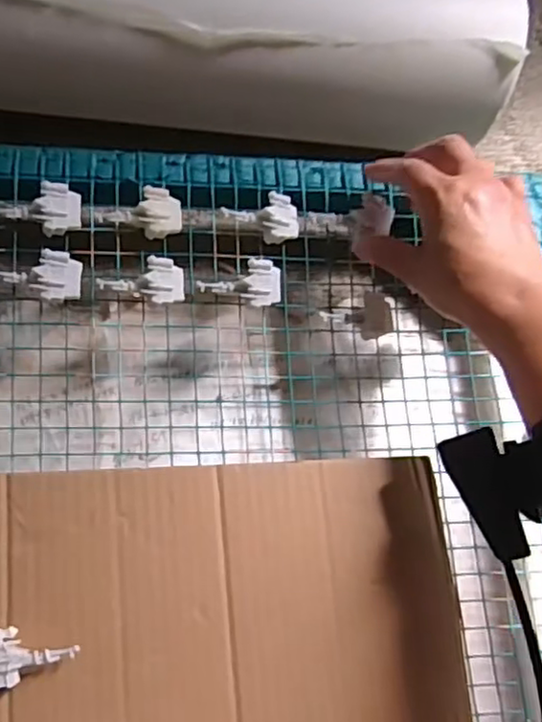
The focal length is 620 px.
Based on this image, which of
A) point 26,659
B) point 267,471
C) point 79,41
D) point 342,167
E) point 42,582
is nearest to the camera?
point 26,659

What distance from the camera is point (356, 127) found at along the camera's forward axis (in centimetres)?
48.0

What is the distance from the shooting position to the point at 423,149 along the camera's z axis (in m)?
0.425

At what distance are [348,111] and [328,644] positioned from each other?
0.353 meters

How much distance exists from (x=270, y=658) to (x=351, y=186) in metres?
0.311

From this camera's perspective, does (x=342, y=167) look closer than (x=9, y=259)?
No

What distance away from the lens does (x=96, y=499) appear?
339 millimetres

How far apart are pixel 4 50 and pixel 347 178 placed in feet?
0.777

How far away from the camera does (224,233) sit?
423mm

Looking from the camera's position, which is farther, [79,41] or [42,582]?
[79,41]

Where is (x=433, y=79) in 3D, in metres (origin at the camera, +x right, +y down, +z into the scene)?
(0.101, -0.182, 0.469)

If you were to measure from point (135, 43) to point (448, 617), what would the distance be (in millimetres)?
399

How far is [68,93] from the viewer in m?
0.431

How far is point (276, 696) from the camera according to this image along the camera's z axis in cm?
32.9

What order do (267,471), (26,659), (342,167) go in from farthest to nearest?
1. (342,167)
2. (267,471)
3. (26,659)

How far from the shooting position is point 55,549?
323 mm

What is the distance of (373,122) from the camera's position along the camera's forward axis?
0.478 metres

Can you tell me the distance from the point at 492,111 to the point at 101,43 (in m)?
0.272

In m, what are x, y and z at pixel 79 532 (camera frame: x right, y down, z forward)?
(-0.109, 0.097, 0.330)

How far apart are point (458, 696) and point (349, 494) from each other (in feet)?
0.417

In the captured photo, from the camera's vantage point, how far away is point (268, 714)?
0.324 meters

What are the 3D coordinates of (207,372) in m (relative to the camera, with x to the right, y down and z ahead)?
(-0.048, 0.010, 0.444)
